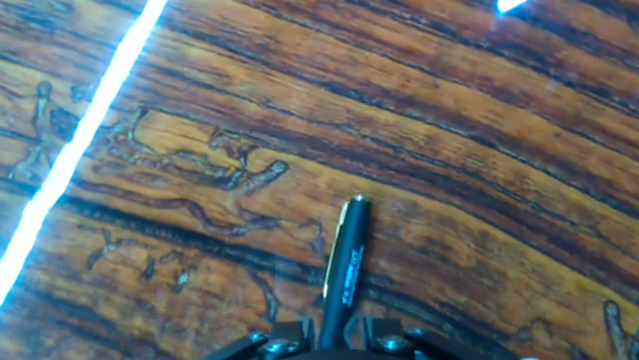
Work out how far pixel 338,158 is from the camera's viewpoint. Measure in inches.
Depth: 12.1 inches.
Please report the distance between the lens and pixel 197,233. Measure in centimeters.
Somewhere near 31.5 centimeters.
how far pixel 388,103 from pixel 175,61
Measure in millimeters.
roughly 113 millimeters
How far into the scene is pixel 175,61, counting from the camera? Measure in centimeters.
31.5 centimeters from the camera.
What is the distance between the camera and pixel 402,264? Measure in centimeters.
Depth: 30.6 centimeters.
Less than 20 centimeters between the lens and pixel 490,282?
No.
